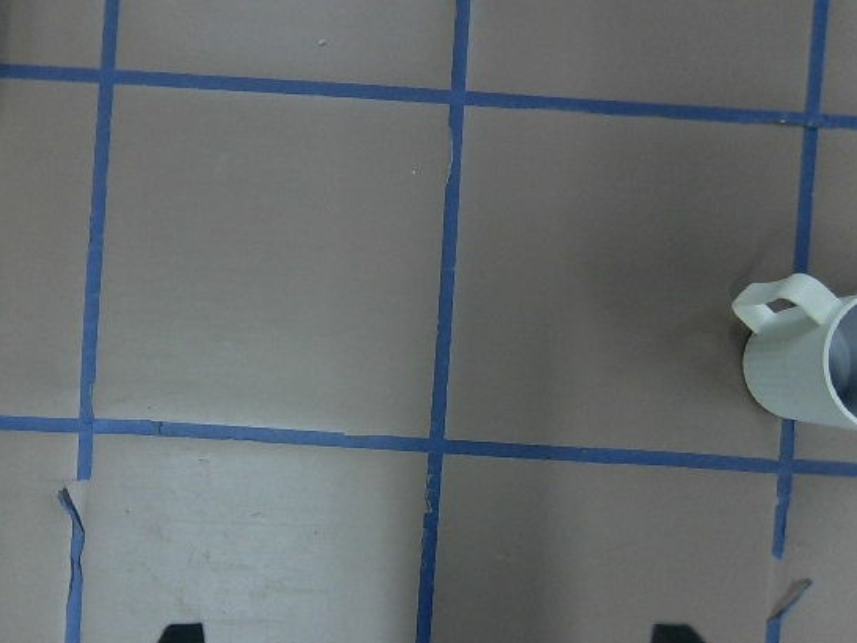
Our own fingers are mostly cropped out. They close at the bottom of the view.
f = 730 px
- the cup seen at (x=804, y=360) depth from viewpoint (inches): 16.9
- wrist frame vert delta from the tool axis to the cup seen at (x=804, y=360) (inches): 1.6 up
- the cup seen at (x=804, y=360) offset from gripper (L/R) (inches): 9.7 to the right
